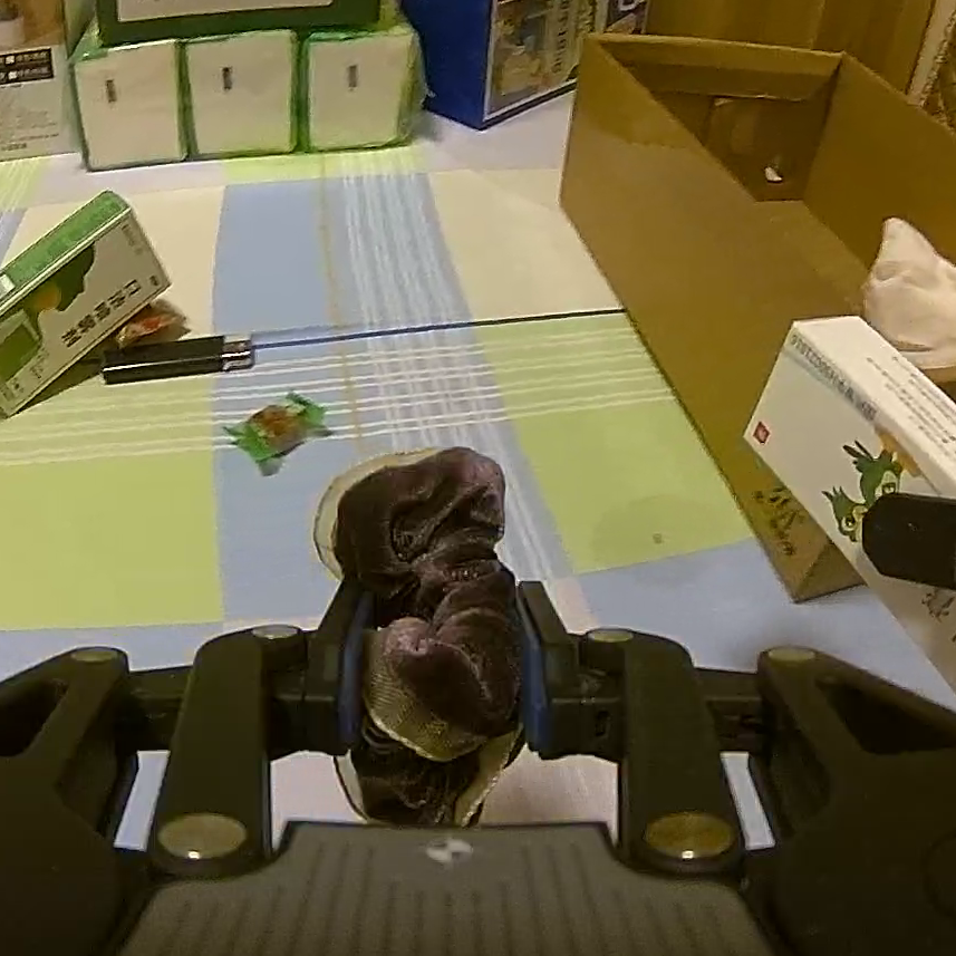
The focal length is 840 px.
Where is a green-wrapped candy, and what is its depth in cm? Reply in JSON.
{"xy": [276, 428], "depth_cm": 38.1}
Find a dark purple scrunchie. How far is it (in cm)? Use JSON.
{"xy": [430, 547], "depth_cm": 14.7}
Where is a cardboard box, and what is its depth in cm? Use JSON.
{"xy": [647, 223], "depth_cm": 43.6}
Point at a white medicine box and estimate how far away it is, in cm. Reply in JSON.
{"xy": [882, 447], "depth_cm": 17.4}
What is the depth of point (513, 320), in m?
0.474
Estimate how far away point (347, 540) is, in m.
0.148
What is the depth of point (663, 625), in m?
0.328
